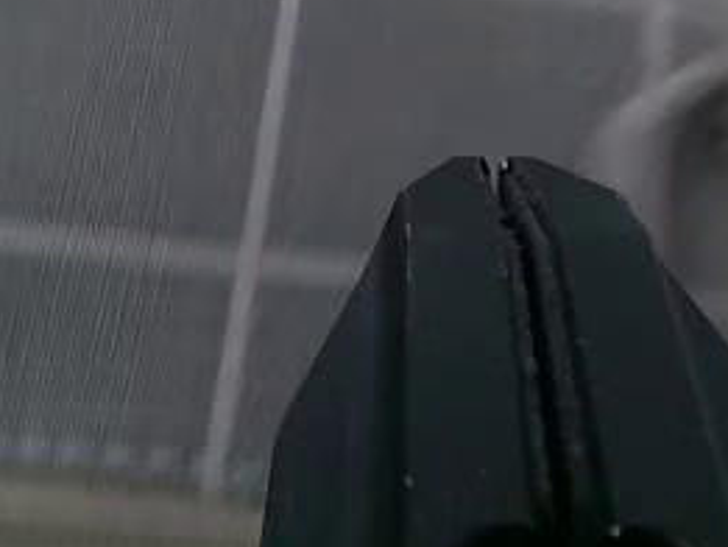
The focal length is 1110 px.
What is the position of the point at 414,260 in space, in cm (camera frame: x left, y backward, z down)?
(-0.3, -7.4, -0.1)

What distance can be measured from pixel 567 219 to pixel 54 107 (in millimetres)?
77

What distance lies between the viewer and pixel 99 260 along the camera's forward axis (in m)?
0.13

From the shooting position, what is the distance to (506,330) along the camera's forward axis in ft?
0.23

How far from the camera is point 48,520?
0.12 m

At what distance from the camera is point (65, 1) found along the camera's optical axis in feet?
0.47

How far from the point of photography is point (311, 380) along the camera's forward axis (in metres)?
0.07

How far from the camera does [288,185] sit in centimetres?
13.1

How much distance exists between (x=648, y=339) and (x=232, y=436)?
0.210ft

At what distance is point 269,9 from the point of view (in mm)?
142

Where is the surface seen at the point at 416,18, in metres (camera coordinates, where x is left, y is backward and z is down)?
(-0.007, -0.142, -0.033)

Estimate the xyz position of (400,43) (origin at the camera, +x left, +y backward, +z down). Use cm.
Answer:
(-0.5, -14.0, -3.0)

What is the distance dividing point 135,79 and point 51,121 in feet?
0.04

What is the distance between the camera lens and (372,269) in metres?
0.08

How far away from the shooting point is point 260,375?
123 millimetres

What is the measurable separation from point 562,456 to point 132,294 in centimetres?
7.5
